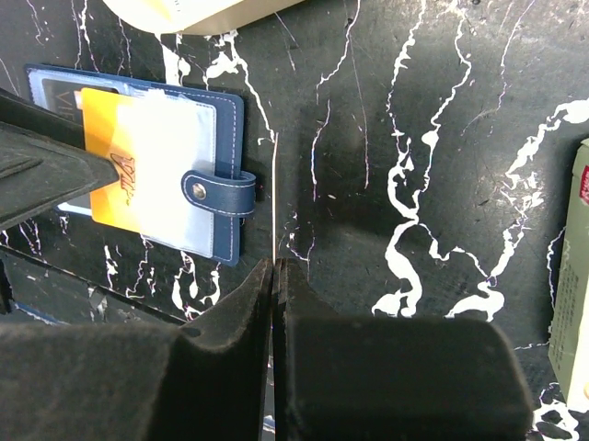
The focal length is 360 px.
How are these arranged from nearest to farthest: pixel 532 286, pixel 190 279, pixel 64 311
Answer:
pixel 532 286 → pixel 190 279 → pixel 64 311

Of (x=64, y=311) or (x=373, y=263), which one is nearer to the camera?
(x=373, y=263)

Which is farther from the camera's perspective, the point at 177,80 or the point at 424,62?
the point at 177,80

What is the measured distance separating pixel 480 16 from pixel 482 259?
109mm

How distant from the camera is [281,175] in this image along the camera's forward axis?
0.663ft

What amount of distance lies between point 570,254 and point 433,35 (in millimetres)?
111

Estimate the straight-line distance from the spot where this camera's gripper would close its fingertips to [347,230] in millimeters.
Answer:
65

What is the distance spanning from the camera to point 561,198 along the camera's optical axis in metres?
0.157

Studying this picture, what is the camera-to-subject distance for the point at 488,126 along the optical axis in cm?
15.7

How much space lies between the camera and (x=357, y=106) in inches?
6.80

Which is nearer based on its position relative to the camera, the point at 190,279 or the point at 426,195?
the point at 426,195

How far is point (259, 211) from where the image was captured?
216mm

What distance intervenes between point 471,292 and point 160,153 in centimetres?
18.6

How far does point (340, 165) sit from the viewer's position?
188 millimetres

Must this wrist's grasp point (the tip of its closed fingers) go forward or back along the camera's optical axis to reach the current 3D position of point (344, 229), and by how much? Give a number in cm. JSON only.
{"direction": "forward", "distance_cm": 5.2}

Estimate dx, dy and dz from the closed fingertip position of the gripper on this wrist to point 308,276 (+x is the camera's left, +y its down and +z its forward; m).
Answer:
(-0.016, 0.015, 0.073)

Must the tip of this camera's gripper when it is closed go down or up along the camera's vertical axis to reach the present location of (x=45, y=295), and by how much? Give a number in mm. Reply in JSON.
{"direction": "down", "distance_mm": 52}

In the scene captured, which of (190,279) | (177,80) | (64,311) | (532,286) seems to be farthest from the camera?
(64,311)

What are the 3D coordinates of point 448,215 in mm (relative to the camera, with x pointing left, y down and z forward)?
(-76, -4, 178)

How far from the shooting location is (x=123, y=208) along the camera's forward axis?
0.759 feet

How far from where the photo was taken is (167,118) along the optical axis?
0.198 metres

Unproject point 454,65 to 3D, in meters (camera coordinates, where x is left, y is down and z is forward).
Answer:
(-0.067, -0.067, 0.152)

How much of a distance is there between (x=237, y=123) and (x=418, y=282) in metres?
0.130

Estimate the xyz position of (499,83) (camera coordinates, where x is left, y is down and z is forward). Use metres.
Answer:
(-0.085, -0.059, 0.149)

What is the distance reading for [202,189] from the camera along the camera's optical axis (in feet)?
0.660

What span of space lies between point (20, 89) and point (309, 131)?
0.211 meters

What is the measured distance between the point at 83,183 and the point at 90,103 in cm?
5.3
